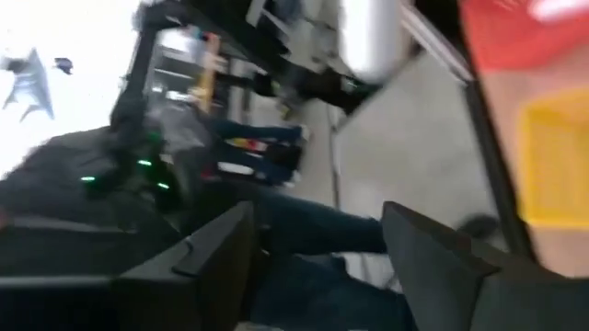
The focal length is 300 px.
**Question:** Given 140 millimetres, is point x=514, y=234 nearer the camera than that? (Y/N)
**Answer:** N

**Question:** distance camera point x=186, y=256
Reply in plain English.
**Answer:** It's about 65 millimetres away.

**Question:** What's the distance to point x=248, y=227 from the camera position? Reply in plain English.
**Answer:** That's 93 millimetres.

**Question:** the depth at point x=471, y=223? Reply in plain English.
**Answer:** Roughly 1208 millimetres.

**Question:** Checking: how far is point x=572, y=260 from my camera right now? Reply in plain English.
**Answer:** Looks like 270 millimetres.

**Question:** Tell me if point x=525, y=224 is beyond 700 millimetres from the camera. (Y/N)
**Answer:** N

**Question:** How far is point x=561, y=260 from where the picture was taken? Reply in plain English.
**Answer:** The camera is 278 millimetres from point x=561, y=260.

**Question:** Checking: how far is point x=186, y=256 from point x=561, y=260? Reply in plain English.
**Answer:** Around 356 millimetres.

